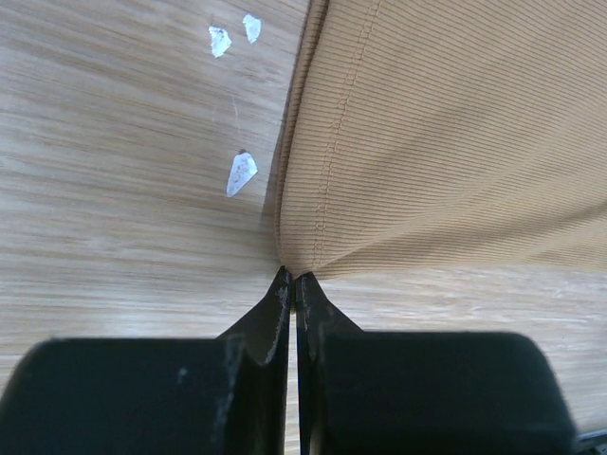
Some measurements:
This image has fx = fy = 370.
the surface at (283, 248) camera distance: 15 cm
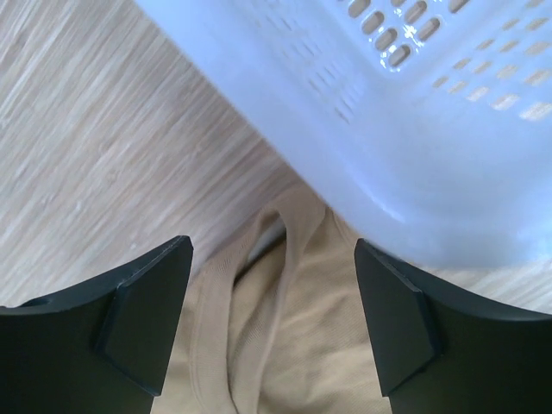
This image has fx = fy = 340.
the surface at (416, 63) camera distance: 15 cm
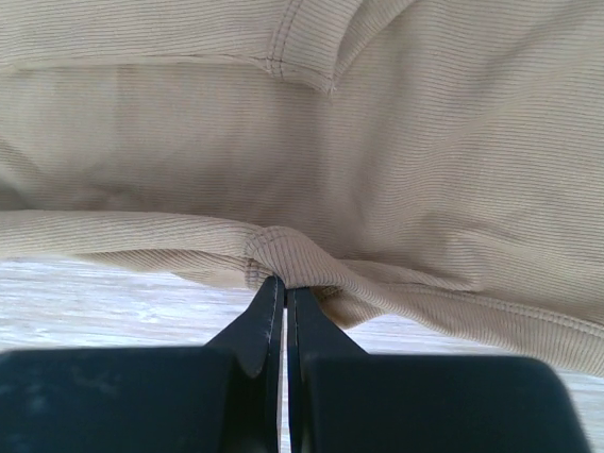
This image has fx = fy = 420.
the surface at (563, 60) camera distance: 16 cm
